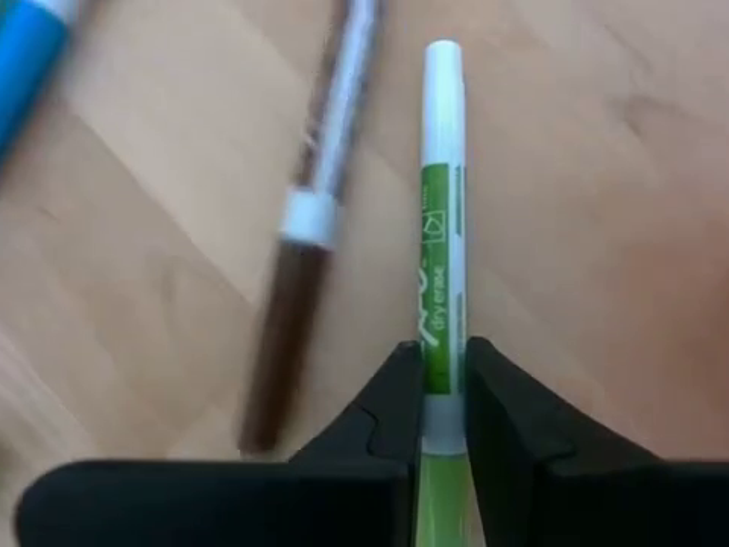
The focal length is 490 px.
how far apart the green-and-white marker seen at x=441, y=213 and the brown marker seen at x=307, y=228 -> Approximately 1.2 in
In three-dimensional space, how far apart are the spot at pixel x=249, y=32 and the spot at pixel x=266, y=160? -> Approximately 1.3 in
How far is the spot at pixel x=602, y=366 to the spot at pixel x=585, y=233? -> Approximately 1.2 in
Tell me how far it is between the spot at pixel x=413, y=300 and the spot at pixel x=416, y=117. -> Approximately 1.7 in
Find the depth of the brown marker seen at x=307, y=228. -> Approximately 4.4 in
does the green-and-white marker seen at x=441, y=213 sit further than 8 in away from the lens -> No
